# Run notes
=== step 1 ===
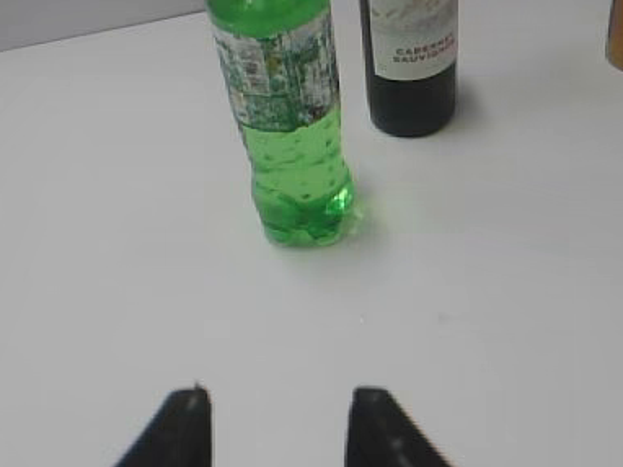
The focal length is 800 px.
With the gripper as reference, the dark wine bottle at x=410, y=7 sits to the right.
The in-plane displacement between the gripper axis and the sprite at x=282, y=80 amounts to 7 mm right and 5 mm up.
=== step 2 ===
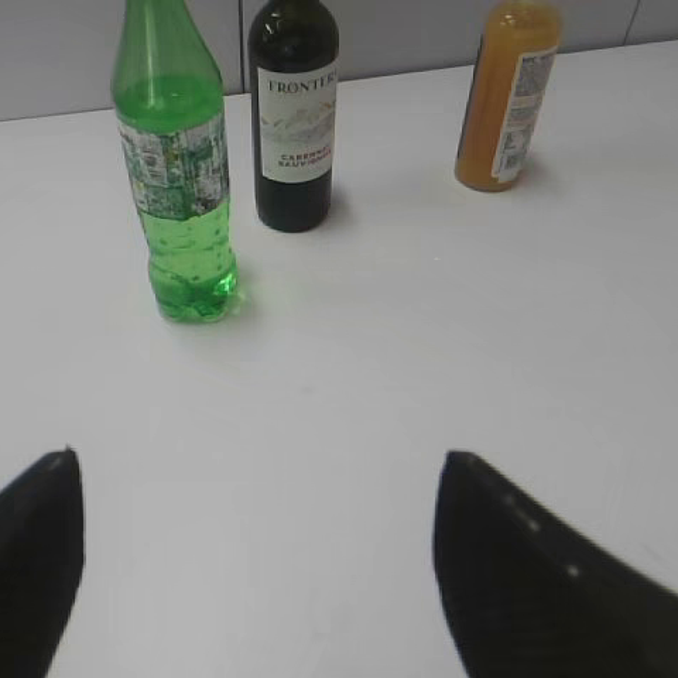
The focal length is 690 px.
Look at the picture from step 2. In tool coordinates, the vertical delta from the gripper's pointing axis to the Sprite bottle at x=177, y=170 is 14 mm up.
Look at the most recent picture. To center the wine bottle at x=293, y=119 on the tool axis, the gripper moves 28 mm right and 34 mm up.
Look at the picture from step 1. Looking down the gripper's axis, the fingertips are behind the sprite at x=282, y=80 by 306 mm.
